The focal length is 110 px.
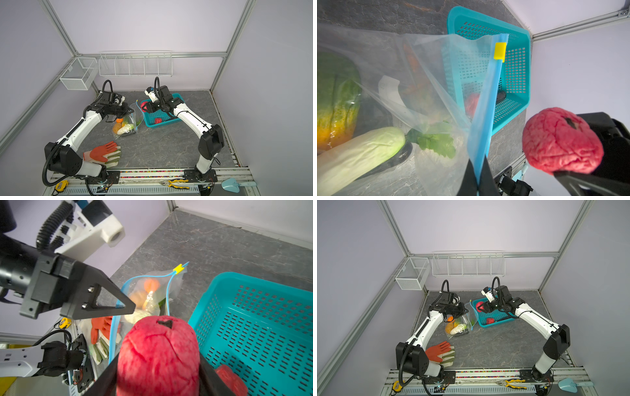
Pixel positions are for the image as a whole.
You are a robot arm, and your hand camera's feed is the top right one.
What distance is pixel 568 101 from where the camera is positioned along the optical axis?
2.028 feet

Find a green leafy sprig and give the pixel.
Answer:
[435,142]

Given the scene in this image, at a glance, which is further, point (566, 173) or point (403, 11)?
point (403, 11)

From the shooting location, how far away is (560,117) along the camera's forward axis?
0.111 metres

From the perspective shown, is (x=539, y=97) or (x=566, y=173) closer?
(x=566, y=173)

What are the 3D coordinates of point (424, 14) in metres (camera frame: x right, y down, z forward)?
(-0.116, -0.172, 0.248)

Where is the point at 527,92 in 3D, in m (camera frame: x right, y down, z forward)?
(0.211, -0.016, 0.446)

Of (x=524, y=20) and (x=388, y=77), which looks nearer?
(x=388, y=77)

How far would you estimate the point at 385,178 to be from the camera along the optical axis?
22.3 cm

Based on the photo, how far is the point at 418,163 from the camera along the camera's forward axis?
0.253m

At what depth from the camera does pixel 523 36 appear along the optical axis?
0.390 metres

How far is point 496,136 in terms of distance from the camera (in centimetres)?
49.8

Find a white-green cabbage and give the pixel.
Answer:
(359, 152)

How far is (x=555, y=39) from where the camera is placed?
66.1 centimetres

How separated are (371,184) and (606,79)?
0.908 metres

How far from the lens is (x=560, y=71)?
2.108 ft

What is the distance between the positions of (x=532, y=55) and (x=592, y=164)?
0.770 metres

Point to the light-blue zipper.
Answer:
[489, 105]

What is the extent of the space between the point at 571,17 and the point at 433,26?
27.07 inches

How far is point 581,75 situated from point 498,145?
0.557m
